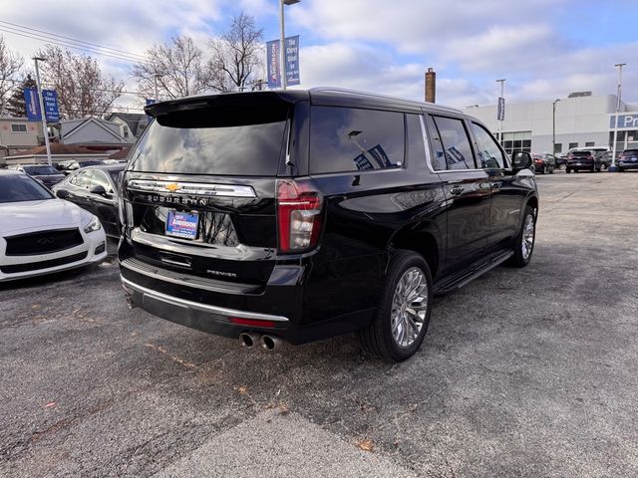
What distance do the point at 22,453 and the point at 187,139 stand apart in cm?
209

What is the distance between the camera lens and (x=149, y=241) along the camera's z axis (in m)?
3.31

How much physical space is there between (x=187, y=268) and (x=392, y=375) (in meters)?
1.61

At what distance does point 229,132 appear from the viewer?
9.87ft

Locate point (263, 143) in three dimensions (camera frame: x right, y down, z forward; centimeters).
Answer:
(-34, -58, 283)

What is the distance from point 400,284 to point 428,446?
3.86 ft

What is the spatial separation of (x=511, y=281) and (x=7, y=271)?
607 centimetres

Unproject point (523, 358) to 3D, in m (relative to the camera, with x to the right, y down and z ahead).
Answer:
(1.59, 0.92, 3.60)

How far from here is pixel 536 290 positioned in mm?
5375

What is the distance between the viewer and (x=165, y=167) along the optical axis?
10.7 ft

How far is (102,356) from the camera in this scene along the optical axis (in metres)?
3.73

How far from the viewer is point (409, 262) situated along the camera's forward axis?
340 centimetres

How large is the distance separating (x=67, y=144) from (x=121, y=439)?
58241 mm

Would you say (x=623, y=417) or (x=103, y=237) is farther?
(x=103, y=237)

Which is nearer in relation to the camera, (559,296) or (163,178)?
(163,178)

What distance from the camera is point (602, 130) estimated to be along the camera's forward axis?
51781mm

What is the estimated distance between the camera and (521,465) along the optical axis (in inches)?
93.3

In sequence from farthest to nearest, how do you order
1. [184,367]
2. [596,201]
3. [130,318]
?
[596,201] > [130,318] > [184,367]

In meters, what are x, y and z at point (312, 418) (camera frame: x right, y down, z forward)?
(-0.04, 1.09, 2.82)

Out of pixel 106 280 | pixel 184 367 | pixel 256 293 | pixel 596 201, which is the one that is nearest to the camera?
pixel 256 293

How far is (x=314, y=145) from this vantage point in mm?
2846

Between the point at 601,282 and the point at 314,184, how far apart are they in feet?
15.0
